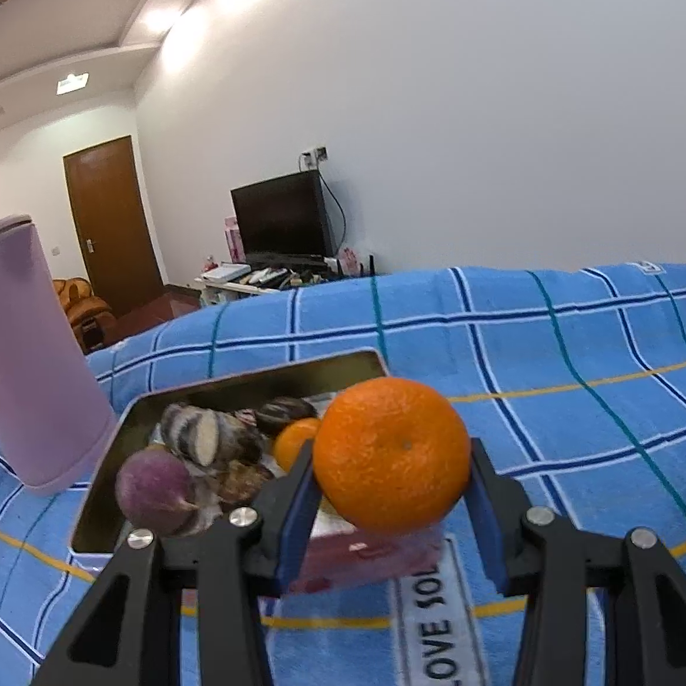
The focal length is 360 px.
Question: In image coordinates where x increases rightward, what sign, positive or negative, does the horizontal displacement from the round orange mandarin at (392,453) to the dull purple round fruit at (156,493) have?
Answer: Negative.

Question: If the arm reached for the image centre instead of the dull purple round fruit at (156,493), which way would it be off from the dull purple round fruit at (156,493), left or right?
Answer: Right.

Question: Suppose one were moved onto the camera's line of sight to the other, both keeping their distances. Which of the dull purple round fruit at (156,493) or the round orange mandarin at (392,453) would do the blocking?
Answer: The round orange mandarin.

